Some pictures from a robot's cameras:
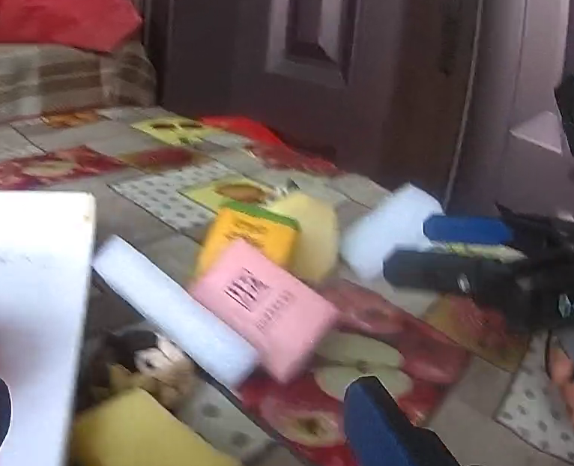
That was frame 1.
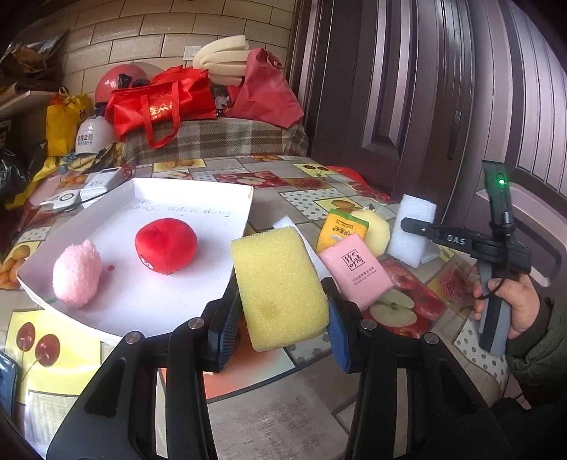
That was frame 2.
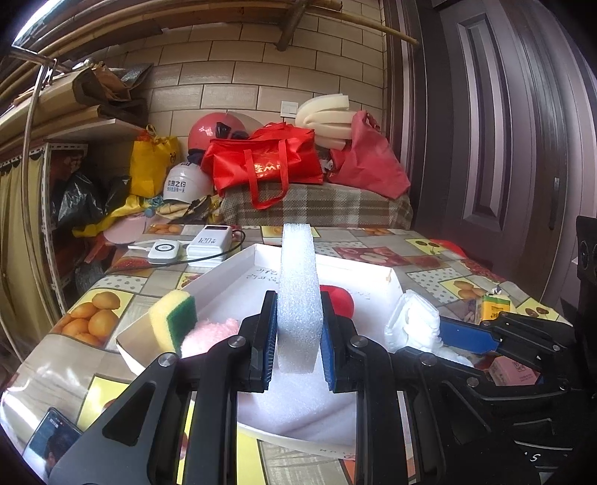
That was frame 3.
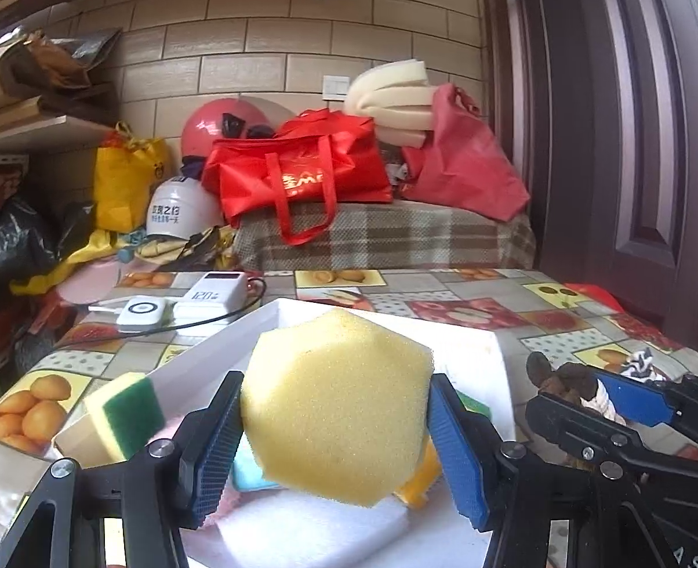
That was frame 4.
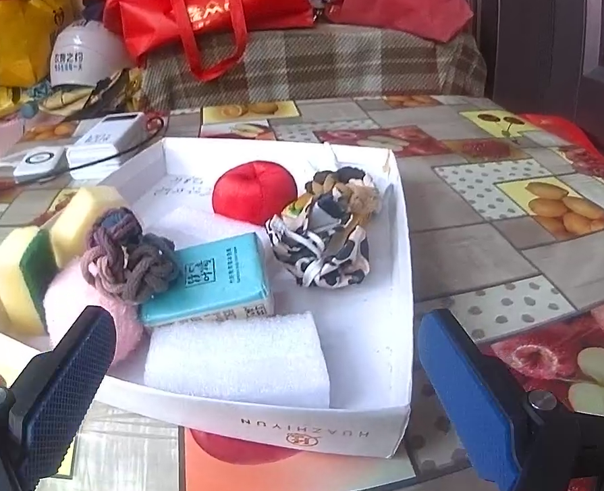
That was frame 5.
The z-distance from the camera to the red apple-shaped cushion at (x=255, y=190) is 11.9 inches.
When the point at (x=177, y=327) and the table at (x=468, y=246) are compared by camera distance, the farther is the table at (x=468, y=246).
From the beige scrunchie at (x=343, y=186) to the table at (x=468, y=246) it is 4.7 inches.
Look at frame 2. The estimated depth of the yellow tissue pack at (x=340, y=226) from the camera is 10.0 inches.
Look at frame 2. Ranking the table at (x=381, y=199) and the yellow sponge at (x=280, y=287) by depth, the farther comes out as the table.
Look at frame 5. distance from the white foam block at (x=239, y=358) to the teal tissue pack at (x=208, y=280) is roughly 1.9 inches
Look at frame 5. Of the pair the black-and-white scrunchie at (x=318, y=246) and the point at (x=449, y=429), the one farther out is the black-and-white scrunchie at (x=318, y=246).
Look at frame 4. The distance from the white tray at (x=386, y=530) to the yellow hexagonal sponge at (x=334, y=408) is 3.9 inches.
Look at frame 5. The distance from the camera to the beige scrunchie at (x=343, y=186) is 11.7 inches.
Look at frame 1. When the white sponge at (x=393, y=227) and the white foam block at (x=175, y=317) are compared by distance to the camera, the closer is the white foam block.
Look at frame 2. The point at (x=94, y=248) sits 6.7 inches from the camera.
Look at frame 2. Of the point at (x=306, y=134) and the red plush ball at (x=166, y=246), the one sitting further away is the point at (x=306, y=134).
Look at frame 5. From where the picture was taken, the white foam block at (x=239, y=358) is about 7.7 inches away.
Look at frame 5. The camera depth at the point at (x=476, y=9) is 32.0 inches.
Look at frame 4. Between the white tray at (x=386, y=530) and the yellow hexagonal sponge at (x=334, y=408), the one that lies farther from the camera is the white tray.
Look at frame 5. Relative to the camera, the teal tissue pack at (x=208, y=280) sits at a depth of 8.8 inches.
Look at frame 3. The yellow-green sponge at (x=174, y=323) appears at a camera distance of 6.5 inches.
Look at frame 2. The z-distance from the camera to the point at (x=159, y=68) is 24.5 inches.
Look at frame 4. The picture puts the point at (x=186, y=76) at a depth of 35.4 inches.
